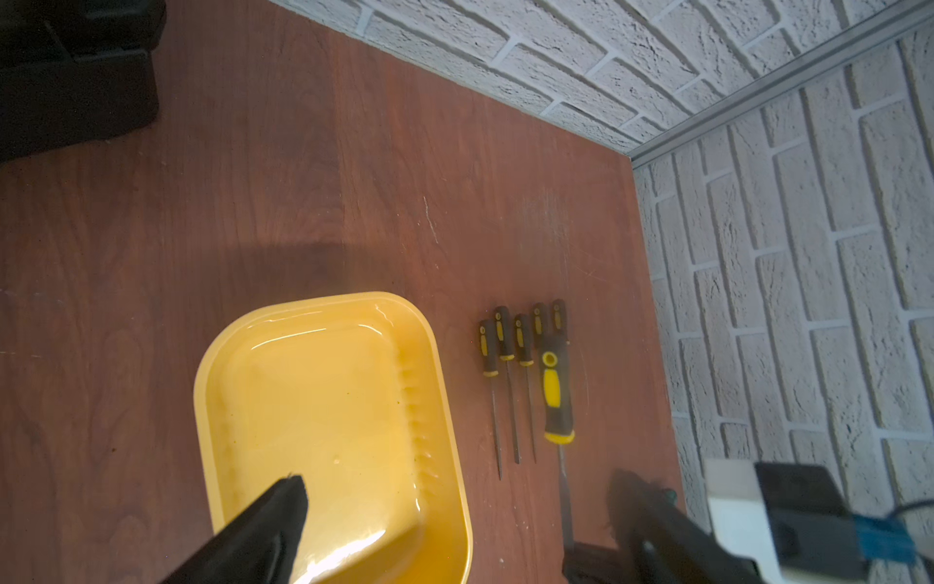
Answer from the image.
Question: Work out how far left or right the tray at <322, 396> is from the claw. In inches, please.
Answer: Left: 4.7 in

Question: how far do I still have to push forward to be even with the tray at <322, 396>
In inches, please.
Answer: 6.1 in

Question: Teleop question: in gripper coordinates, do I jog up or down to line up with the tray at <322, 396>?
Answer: Down

